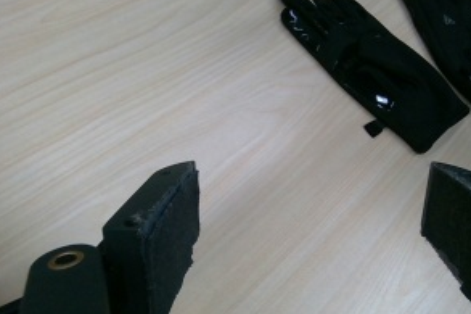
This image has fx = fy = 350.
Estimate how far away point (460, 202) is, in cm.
8.5
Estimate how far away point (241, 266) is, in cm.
23.5
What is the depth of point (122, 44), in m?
0.292
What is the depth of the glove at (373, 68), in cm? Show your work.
Physical size ≈ 18.0 cm
Endpoints: (313, 2), (436, 138)
Size in the image = √((436 - 313)² + (138 - 2)²) = 183 px
Depth = focal length × physical size / size in the image = 350 × 18.0 / 183 = 34.4 cm
